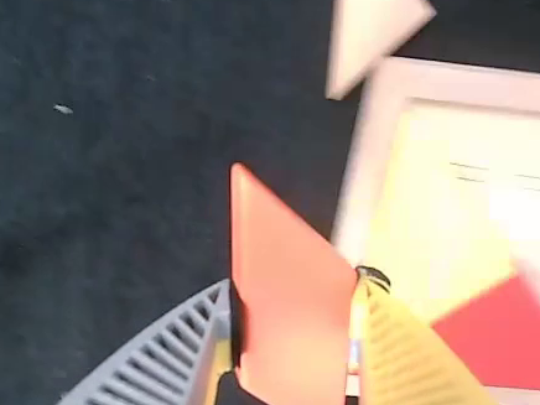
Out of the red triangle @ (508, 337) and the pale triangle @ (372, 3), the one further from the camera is the red triangle.
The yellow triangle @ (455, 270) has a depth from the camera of 0.185 m.
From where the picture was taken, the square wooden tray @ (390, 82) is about 0.162 m away.
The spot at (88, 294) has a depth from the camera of 0.191 m.
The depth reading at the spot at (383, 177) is 0.174 m.
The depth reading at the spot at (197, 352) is 0.104 m.
